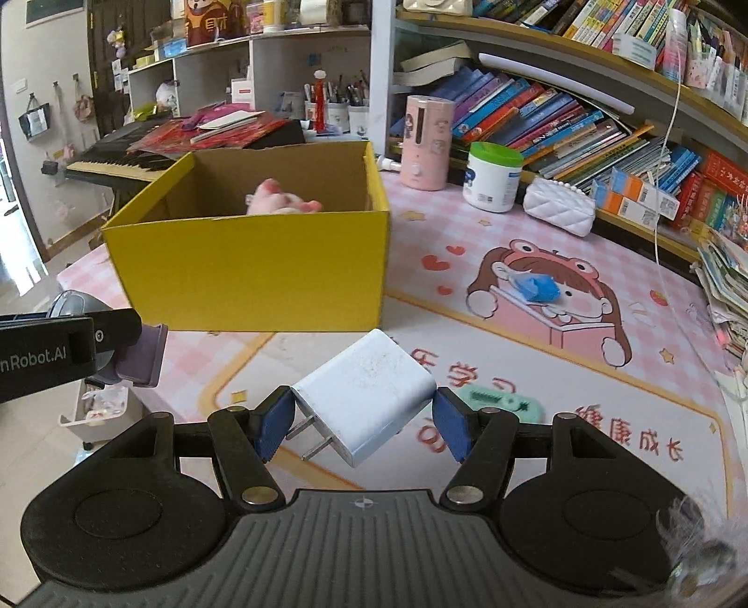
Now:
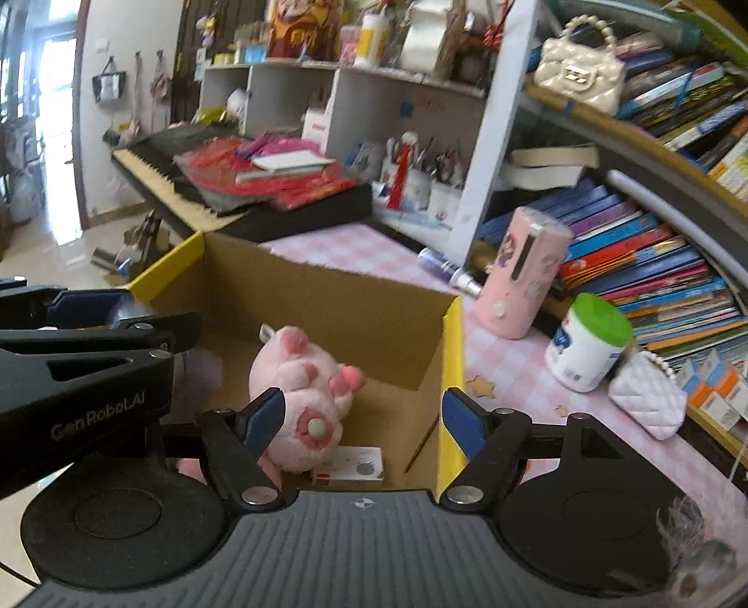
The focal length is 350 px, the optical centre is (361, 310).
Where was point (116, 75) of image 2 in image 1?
[40, 109]
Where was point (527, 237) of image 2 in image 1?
[418, 110]
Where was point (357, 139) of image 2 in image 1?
[279, 91]
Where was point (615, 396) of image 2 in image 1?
[529, 209]
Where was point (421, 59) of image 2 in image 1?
[315, 14]
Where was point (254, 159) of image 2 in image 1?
[199, 126]
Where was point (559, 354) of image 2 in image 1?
[470, 186]
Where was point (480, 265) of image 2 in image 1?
[397, 151]
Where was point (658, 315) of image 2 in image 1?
[556, 153]
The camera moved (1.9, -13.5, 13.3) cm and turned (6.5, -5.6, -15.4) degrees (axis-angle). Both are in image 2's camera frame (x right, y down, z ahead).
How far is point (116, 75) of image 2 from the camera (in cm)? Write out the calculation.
Same point in image 1: (40, 109)
Lens distortion: too large to triangulate
Depth ~ 140.4 cm
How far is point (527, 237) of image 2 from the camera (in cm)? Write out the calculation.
Same point in image 1: (418, 110)
Lens distortion: too large to triangulate
Depth ~ 36.8 cm
